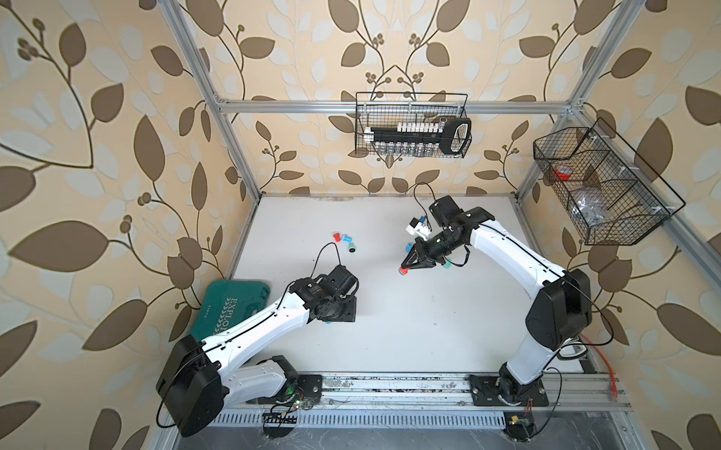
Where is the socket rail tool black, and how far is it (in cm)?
(451, 135), 84.6 cm
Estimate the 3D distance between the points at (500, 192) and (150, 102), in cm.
128.3
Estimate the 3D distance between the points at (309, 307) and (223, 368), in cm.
16.8
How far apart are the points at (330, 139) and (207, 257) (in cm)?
59.3
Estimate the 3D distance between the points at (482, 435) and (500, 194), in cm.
93.1
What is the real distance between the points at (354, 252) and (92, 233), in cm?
69.9
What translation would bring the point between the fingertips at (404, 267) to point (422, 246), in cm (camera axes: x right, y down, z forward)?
3.7, -6.7, -7.6
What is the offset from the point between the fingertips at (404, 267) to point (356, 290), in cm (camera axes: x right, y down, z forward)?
-13.0, 3.4, -13.1
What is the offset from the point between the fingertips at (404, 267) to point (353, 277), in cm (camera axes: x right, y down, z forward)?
-13.7, 0.2, -14.4
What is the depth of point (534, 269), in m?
0.496
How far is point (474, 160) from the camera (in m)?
1.124
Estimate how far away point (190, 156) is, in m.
0.836
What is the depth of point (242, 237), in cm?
114.9
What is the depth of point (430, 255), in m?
0.725
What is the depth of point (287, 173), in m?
1.165
